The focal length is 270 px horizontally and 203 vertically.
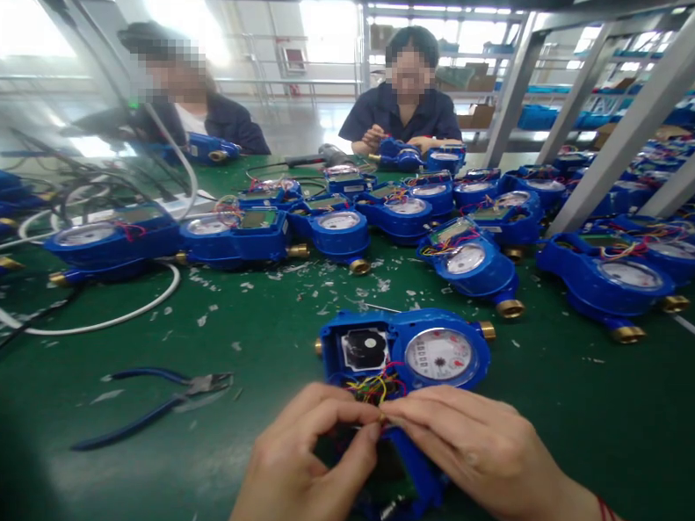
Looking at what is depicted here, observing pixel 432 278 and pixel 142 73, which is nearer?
pixel 432 278

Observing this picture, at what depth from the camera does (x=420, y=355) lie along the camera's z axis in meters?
0.24

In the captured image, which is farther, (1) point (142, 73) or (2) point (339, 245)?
(1) point (142, 73)

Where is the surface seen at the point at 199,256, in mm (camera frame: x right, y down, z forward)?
(-217, -10, 444)

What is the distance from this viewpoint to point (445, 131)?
3.331ft

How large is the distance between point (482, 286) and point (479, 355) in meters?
0.13

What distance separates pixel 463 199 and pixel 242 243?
1.298ft

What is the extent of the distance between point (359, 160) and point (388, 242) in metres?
0.60

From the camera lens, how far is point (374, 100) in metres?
0.97

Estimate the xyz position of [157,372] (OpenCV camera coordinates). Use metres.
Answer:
(-0.201, 0.160, 0.338)

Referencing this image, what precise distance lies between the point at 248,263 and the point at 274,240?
115 mm

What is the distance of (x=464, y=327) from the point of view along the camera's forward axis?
23.0cm

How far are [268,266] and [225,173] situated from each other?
24.46 inches

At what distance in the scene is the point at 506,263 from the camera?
1.066 ft

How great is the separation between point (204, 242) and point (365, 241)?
22.8 cm

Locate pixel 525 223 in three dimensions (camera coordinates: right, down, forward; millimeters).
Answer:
(278, -76, 384)

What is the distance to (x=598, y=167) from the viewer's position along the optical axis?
1.018ft

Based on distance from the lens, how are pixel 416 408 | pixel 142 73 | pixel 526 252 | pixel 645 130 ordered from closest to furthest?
pixel 416 408
pixel 645 130
pixel 526 252
pixel 142 73

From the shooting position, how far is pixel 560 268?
0.34 meters

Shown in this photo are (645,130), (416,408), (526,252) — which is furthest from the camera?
(526,252)

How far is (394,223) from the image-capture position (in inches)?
17.10

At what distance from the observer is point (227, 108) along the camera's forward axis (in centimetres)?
110.5

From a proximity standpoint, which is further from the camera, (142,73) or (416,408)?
(142,73)
